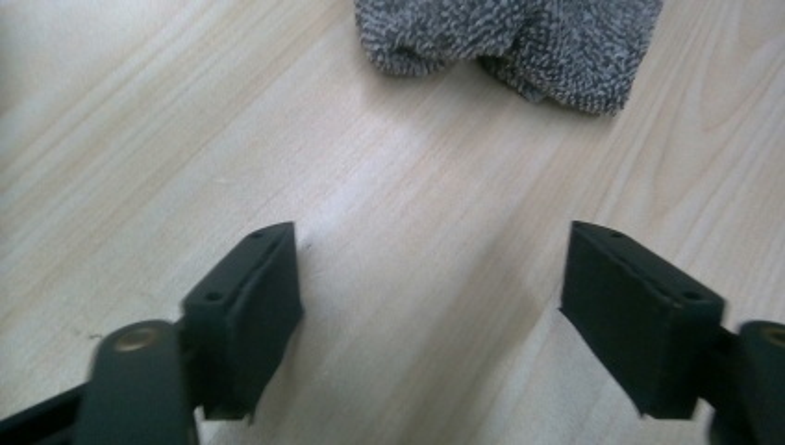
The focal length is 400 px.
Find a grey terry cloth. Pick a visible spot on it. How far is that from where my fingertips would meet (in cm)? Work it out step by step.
Where the fingertips would meet: pixel (429, 245), depth ≈ 11.2 cm
Grey terry cloth: pixel (560, 49), depth ≈ 11.7 cm
Ahead = object depth - fingertip depth = 11.7 - 11.2 = 0.5 cm
Right of the fingertips ≈ 3.9 cm
Down from the fingertips ≈ -5.7 cm
Distance = √(ahead² + right² + down²) = √(0.5² + 3.9² + (-5.7)²) = 6.9 cm
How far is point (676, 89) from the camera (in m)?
0.141
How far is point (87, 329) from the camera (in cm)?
9.7
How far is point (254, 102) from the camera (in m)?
0.121
